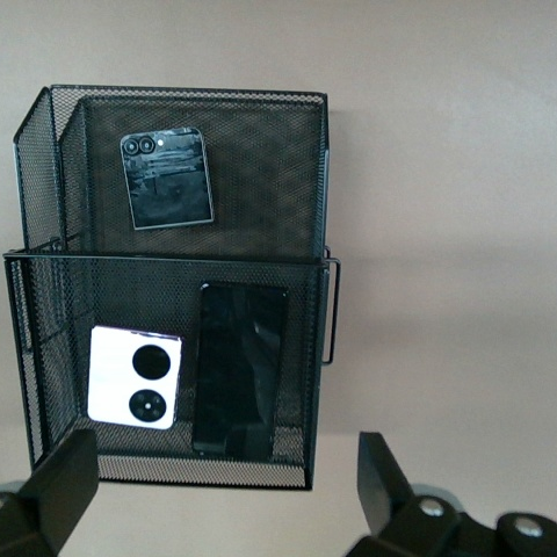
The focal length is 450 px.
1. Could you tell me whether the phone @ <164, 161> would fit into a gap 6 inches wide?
yep
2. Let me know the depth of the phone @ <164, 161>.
approx. 15.4 inches
